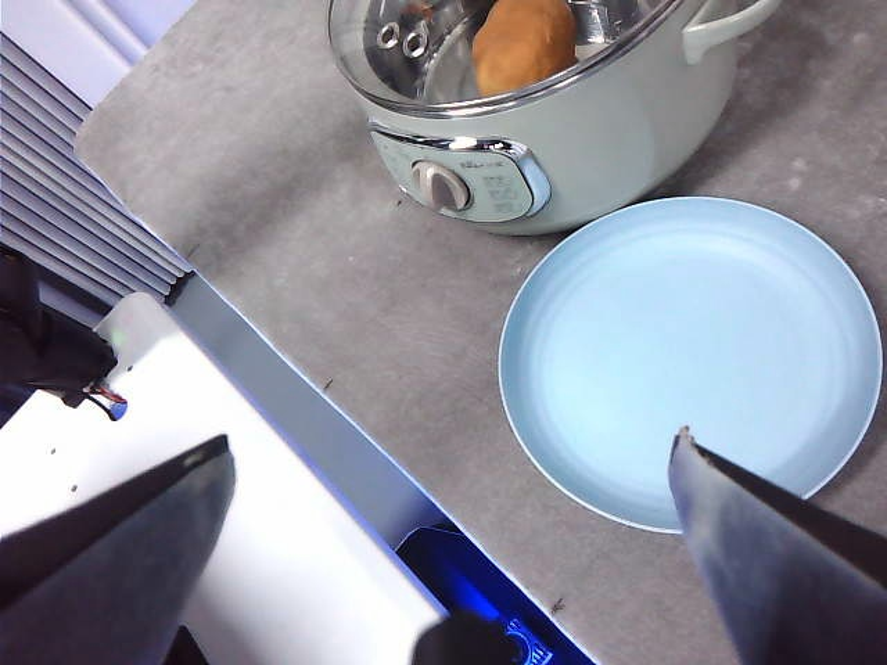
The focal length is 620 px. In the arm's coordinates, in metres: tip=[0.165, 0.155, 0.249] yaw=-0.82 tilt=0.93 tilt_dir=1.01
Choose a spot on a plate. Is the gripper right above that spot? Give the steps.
Plate: pixel (707, 315)
Spot straight below the gripper: (597, 596)
Gap right in the picture ≈ 0.083 m
Gap up in the picture ≈ 0.149 m
Picture right, in the arm's axes = (cos(yaw), sin(yaw)) = (cos(-0.82), sin(-0.82)) = (0.682, -0.731)
Picture up, in the arm's axes = (-sin(yaw), cos(yaw)) = (0.731, 0.682)
Move = gap right × picture right + gap up × picture up = 0.083 × (0.682, -0.731) + 0.149 × (0.731, 0.682) = (0.166, 0.041) m
Goal = tip + move = (0.165, 0.155) + (0.166, 0.041) = (0.331, 0.196) m
Length of the move = √(0.166² + 0.041²) = 0.171 m
Lined up (within 0.02 m)? 0.171 ≥ 0.02, so no
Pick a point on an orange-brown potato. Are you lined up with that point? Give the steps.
Orange-brown potato: pixel (524, 42)
Spot straight below the gripper: (597, 596)
Gap right in the picture ≈ 0.004 m
Gap up in the picture ≈ 0.302 m
Picture right, in the arm's axes = (cos(yaw), sin(yaw)) = (cos(-0.82), sin(-0.82)) = (0.682, -0.731)
Picture up, in the arm's axes = (-sin(yaw), cos(yaw)) = (0.731, 0.682)
Move = gap right × picture right + gap up × picture up = 0.004 × (0.682, -0.731) + 0.302 × (0.731, 0.682) = (0.223, 0.203) m
Goal = tip + move = (0.165, 0.155) + (0.223, 0.203) = (0.388, 0.358) m
Length of the move = √(0.223² + 0.203²) = 0.302 m
Lined up (within 0.02 m)? 0.302 ≥ 0.02, so no
